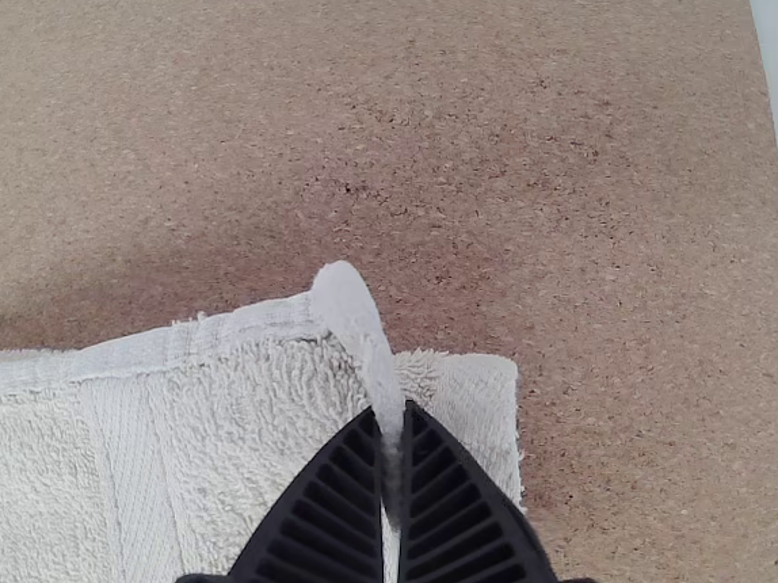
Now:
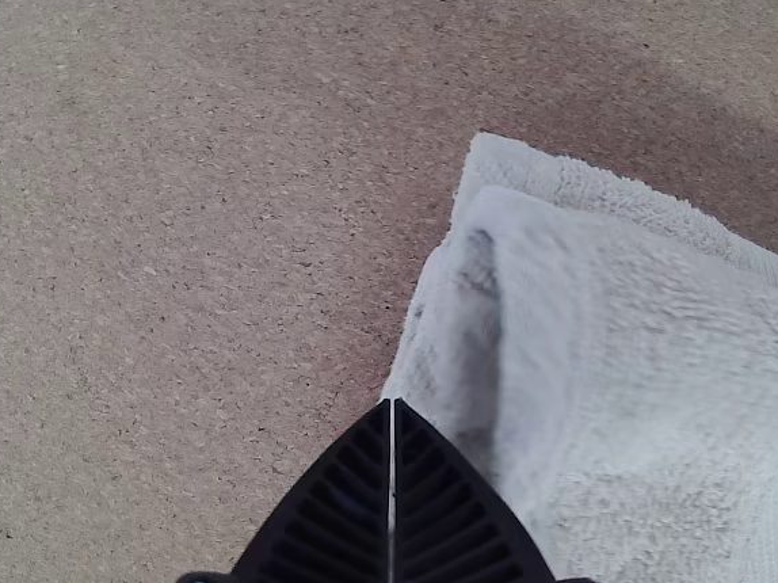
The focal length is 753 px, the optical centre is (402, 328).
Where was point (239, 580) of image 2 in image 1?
on the gripper
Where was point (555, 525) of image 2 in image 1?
out of view
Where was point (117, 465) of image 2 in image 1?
out of view
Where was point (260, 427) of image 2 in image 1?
out of view
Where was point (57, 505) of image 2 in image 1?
out of view
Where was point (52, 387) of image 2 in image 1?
out of view
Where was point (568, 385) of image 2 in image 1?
out of view
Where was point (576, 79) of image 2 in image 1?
out of view
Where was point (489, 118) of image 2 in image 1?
out of view
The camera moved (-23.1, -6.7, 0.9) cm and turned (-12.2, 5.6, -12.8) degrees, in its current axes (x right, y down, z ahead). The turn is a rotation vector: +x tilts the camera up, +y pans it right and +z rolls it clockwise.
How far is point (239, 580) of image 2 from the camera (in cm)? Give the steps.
Same point in image 1: it moves with the camera, so can't triangulate
Estimated depth ≈ 9.7 cm
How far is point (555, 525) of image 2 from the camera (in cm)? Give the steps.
Same point in image 1: out of view, so can't triangulate
Estimated depth ≈ 16.4 cm
